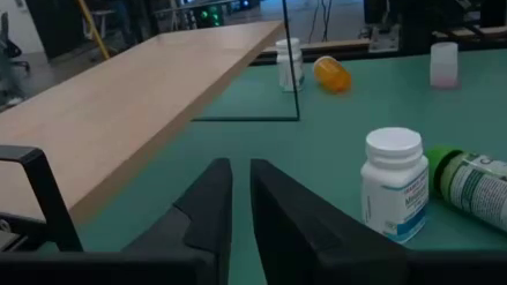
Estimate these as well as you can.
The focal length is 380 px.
Along the gripper's pointing direction, would the white bottle @ (394,171) lie beyond a 100 millimeters advance? (yes/no) -> Yes
The white bottle @ (394,171) on the left side of the tool? (yes/no) -> No
